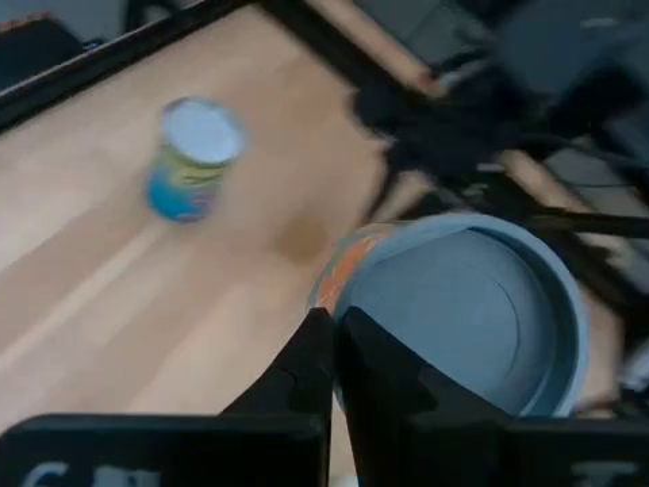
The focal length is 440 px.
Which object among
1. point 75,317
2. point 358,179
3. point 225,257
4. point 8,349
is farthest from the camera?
point 358,179

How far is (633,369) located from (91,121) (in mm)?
733

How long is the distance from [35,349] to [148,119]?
0.820 ft

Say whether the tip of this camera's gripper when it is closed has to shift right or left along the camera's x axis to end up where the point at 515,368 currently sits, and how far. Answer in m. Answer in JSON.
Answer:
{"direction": "right", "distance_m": 0.053}

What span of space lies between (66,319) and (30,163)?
146 mm

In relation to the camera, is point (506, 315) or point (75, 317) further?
point (75, 317)

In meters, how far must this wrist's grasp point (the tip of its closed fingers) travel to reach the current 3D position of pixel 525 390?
0.064

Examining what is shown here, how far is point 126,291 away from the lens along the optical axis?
35.0 centimetres

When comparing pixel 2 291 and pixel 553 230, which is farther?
pixel 553 230

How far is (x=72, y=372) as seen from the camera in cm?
30.5

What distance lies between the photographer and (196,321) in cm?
36.8

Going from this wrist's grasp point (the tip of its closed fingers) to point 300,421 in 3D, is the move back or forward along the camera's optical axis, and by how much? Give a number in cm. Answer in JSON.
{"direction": "back", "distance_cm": 7.5}

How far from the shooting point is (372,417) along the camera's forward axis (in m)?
0.074

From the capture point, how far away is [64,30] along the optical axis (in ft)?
4.710

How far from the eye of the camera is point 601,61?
0.303 metres

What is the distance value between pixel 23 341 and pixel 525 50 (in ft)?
1.335

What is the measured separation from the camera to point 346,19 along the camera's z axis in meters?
0.693

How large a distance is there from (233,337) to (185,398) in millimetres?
65

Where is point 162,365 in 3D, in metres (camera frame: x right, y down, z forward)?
(-0.129, 0.097, 0.338)

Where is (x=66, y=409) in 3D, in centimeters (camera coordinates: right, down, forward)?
(-18.2, 11.7, 29.3)

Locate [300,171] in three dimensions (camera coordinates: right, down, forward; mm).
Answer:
(-28, -84, 508)

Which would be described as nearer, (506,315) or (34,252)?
(506,315)

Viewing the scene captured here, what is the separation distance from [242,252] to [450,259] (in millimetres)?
318

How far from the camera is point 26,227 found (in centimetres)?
33.3

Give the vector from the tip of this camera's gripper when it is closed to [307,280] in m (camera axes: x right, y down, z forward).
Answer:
(-0.020, 0.017, 0.334)

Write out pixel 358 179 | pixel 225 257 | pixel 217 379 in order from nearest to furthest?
pixel 217 379, pixel 225 257, pixel 358 179

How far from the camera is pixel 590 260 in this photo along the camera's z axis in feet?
2.240
